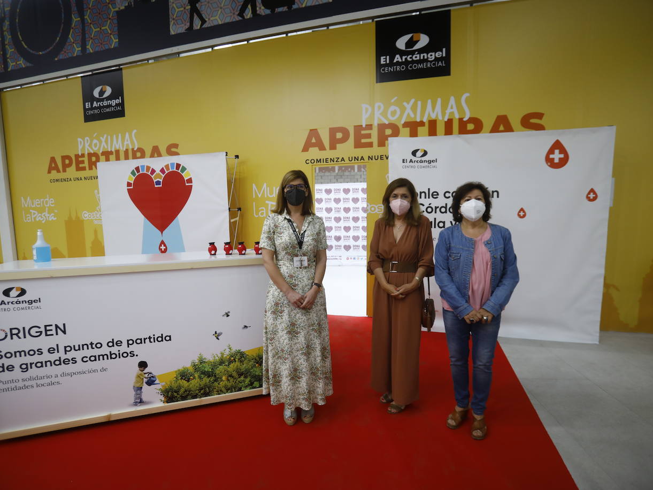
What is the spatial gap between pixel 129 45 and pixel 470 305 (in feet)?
18.5

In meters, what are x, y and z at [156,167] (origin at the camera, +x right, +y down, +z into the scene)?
(-2.31, -1.06, 4.50)

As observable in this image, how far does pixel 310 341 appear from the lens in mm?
2079

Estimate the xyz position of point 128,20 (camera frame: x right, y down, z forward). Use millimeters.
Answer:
(-2795, -3180, 4674)

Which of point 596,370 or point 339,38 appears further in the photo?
point 339,38

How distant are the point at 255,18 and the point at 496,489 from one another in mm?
5134

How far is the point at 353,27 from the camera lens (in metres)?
3.92

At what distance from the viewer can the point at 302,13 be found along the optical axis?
401 cm

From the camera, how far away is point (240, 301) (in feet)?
7.68

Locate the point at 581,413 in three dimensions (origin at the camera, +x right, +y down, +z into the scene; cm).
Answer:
(173, 114, 217)

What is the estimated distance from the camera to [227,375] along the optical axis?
2367 mm

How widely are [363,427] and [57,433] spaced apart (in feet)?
6.36

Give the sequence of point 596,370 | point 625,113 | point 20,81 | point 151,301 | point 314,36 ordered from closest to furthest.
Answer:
point 151,301 → point 596,370 → point 625,113 → point 314,36 → point 20,81

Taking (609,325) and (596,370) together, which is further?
(609,325)

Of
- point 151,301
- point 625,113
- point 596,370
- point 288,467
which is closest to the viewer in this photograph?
point 288,467

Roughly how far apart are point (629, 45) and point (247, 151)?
14.5ft

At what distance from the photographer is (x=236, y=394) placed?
2377mm

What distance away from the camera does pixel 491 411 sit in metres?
2.20

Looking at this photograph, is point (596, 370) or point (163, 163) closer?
point (596, 370)

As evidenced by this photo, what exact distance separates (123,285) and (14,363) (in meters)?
0.73

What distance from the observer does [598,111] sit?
11.2 feet

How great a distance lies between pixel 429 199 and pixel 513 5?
7.38 feet

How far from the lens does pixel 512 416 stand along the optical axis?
213cm
